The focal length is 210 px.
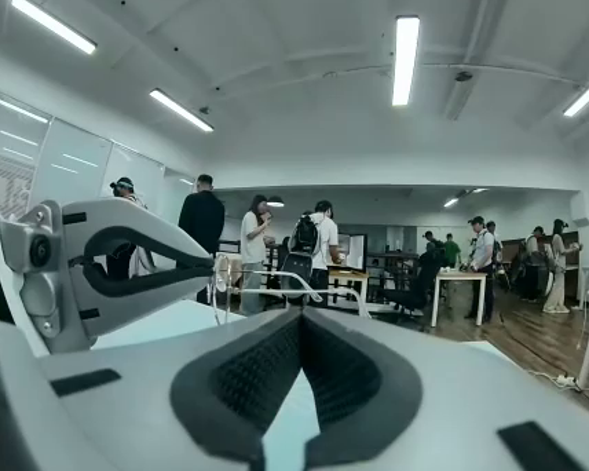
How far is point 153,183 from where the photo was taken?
12.392 ft

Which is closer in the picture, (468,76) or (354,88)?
(468,76)

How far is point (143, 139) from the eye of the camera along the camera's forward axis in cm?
335.6

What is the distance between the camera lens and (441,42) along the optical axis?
5.209ft

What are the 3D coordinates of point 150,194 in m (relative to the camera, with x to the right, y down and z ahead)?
(-2.983, -0.767, 3.772)

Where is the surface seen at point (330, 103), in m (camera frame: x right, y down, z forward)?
(0.676, -2.441, 3.368)

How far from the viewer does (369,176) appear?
339.1 centimetres

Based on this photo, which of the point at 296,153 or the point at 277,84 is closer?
the point at 277,84

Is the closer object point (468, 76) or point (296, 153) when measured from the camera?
point (468, 76)

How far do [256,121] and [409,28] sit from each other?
12.307 feet

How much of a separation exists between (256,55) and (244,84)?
0.719 m

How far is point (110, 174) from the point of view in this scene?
296.3 centimetres

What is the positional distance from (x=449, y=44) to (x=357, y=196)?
4371 millimetres

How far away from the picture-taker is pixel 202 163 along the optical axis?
15.590 ft

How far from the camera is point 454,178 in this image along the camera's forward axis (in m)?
2.845

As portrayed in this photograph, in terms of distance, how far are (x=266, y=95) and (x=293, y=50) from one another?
116.7 centimetres

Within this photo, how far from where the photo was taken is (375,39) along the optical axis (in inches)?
73.74

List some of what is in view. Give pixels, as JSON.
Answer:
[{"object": "glasses", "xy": [223, 283]}]
